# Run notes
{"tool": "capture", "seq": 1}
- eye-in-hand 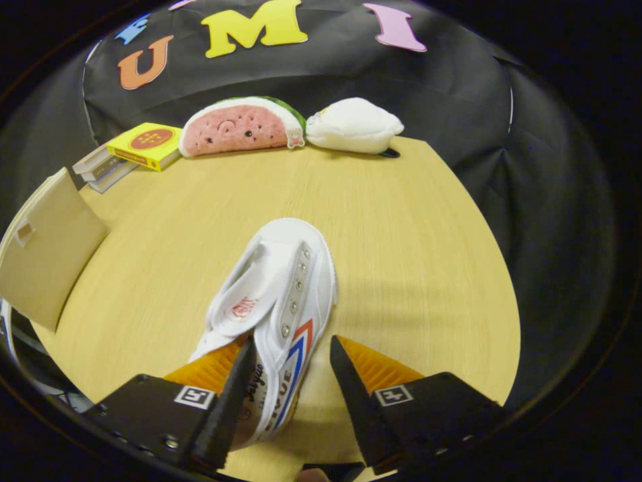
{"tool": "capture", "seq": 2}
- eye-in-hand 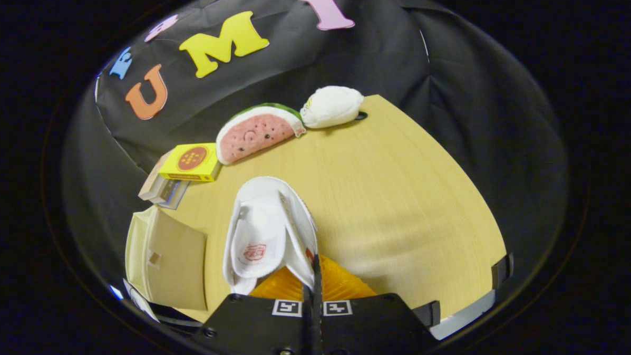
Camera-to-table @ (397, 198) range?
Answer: 29.5 centimetres
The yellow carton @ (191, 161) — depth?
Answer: 50.2 centimetres
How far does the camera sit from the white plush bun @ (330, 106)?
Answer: 42.5 centimetres
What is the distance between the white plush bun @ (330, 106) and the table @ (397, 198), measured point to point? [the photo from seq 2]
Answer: 31.8 centimetres
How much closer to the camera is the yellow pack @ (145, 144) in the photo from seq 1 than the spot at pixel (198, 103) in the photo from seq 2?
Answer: 19.0 centimetres
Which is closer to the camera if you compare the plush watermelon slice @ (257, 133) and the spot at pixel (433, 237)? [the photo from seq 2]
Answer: The spot at pixel (433, 237)
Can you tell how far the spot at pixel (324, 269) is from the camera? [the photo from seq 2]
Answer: 11.2 centimetres
